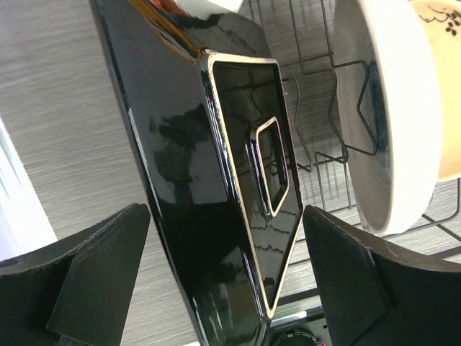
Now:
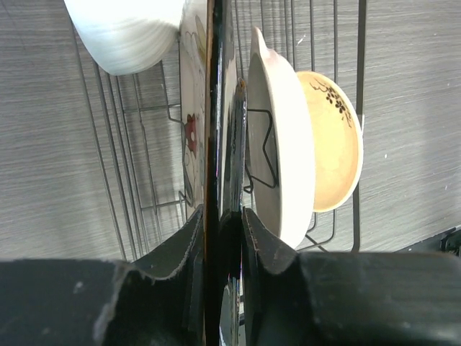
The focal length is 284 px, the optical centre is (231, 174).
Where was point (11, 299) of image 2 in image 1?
on the gripper
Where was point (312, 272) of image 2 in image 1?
on the gripper
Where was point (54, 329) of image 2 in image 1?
on the gripper
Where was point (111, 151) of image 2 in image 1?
hidden
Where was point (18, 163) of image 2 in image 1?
[102, 149]
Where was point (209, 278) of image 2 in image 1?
on the gripper
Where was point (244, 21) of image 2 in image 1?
out of view
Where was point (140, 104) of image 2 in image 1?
hidden
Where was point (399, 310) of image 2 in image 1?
on the gripper
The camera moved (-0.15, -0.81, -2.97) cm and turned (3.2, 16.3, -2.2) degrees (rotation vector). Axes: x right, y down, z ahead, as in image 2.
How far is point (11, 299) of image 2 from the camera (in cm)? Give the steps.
In image 1: it moves with the camera, so can't triangulate
Estimated depth ≈ 3.1 cm
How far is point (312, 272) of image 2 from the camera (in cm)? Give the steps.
In image 1: it moves with the camera, so can't triangulate
Estimated depth ≈ 3.5 cm
